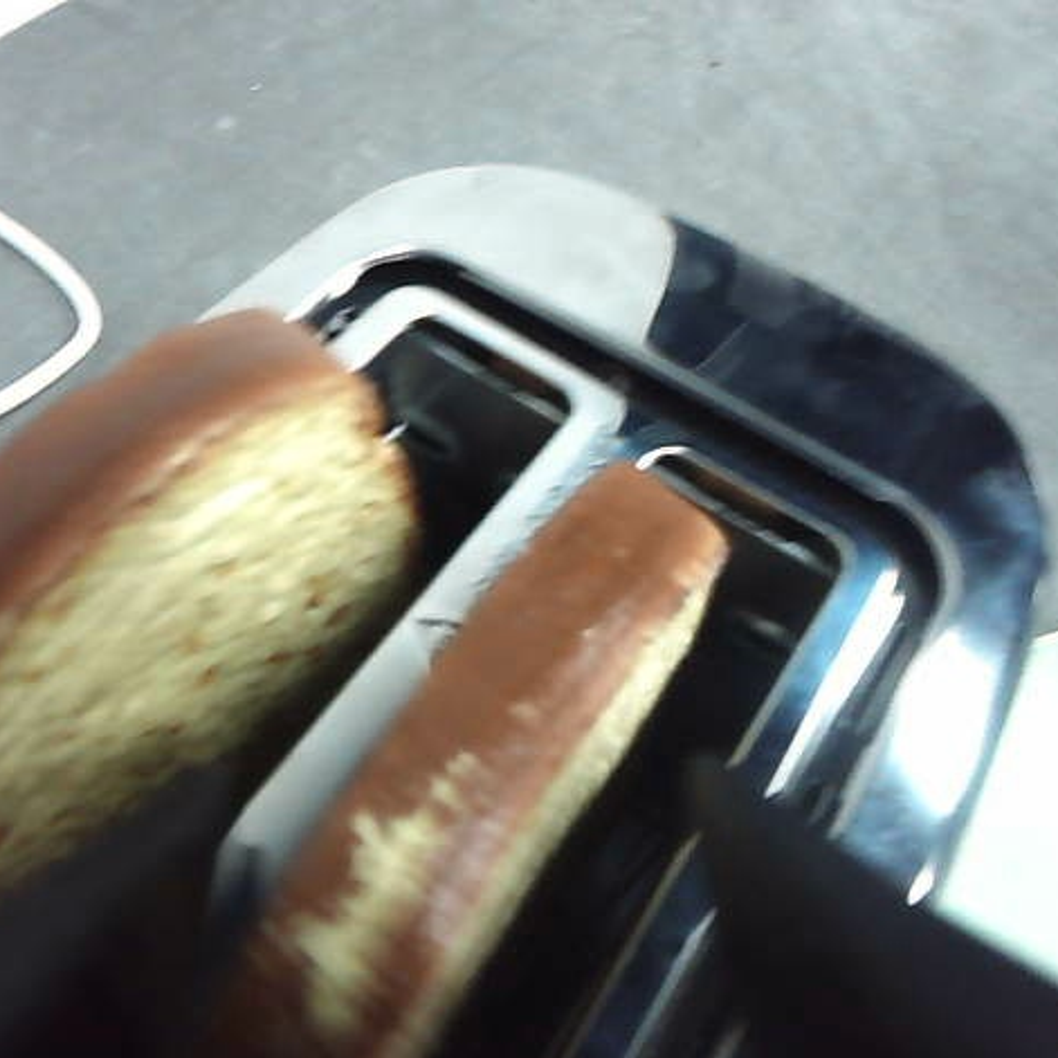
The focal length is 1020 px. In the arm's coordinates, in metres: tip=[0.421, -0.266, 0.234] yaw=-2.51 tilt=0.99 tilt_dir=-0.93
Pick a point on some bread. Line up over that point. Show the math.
Bread: pixel (502, 742)
Going straight down, the gripper lands at: (470, 785)
Gap right in the image: about 0.003 m
Gap up in the image: about -0.005 m (as if seen from straight overhead; perspective puts the point's pixel above the landing spot)
Image right, in the arm's axes = (cos(yaw), sin(yaw)) = (cos(-2.51), sin(-2.51)) = (-0.807, -0.590)
Image up, in the arm's axes = (-sin(yaw), cos(yaw)) = (0.590, -0.807)
Move = gap right * image right + gap up * image up = 0.003 * (-0.807, -0.590) + (-0.005) * (0.590, -0.807) = (-0.005, 0.002) m
Target = tip + move = (0.421, -0.266) + (-0.005, 0.002) = (0.416, -0.264) m
Distance to move = sqrt((-0.005)^2 + 0.002^2) = 0.005 m
Lined up already (within 0.02 m)? 0.005 < 0.02, so yes
